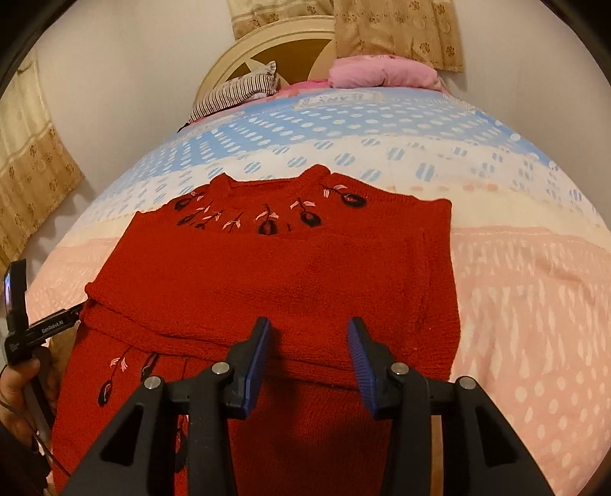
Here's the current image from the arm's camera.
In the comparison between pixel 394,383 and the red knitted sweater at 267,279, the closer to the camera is pixel 394,383.
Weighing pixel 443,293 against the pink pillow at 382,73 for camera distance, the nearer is pixel 443,293.
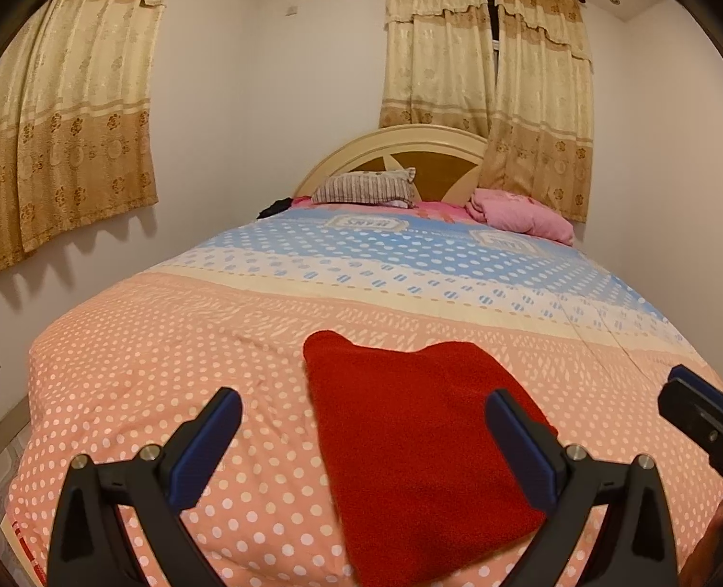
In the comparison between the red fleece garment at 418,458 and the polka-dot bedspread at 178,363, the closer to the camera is the red fleece garment.
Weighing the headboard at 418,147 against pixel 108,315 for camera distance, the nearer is pixel 108,315.
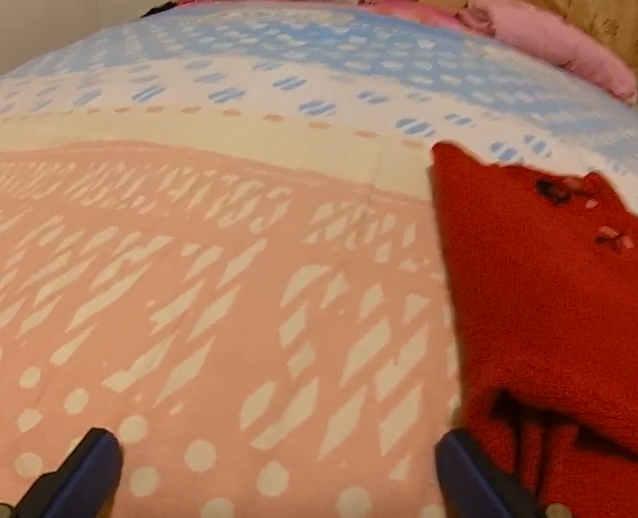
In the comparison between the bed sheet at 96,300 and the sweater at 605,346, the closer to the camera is the sweater.
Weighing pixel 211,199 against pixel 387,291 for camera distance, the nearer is pixel 387,291.
